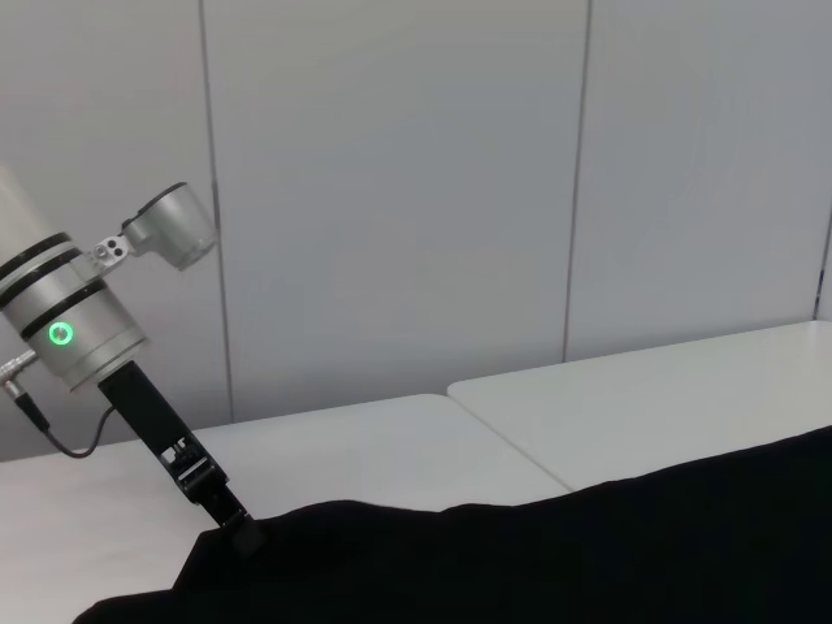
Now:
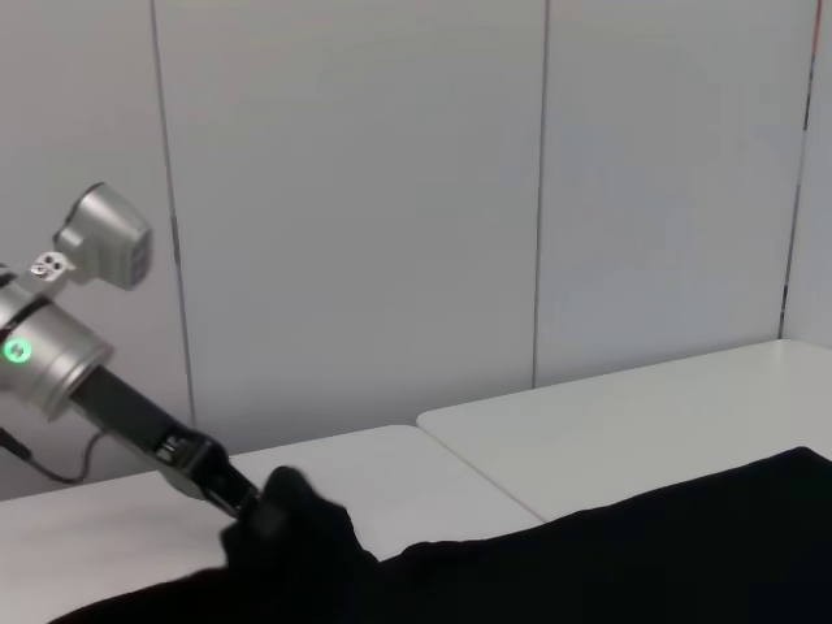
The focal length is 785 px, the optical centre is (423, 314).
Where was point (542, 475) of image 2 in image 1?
[570, 445]
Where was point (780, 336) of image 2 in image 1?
[815, 317]
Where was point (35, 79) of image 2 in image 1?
[85, 44]
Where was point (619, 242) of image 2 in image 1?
[654, 219]
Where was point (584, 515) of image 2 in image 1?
[611, 485]
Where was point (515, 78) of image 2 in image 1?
[555, 51]
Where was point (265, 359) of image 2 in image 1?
[301, 325]
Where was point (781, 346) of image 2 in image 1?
[815, 327]
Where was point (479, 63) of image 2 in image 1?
[519, 34]
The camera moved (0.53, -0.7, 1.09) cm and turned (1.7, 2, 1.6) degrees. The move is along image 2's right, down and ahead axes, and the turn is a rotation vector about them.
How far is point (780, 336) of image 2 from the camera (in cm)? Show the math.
In image 1: (815, 317)
Lens distortion: small
Corrected for the turn = (815, 317) rotated by (-1.7, -2, -1.6) degrees = (782, 330)
Disparity in y = 330 - 336 = -6 px, too small to triangulate
Depth ~ 109.0 cm
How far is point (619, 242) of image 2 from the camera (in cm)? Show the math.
In image 1: (654, 219)
Lens distortion: small
Corrected for the turn = (654, 219) rotated by (-1.7, -2, -1.6) degrees = (621, 237)
Disparity in y = 237 - 242 = -5 px, too small to triangulate
Depth ~ 93.7 cm
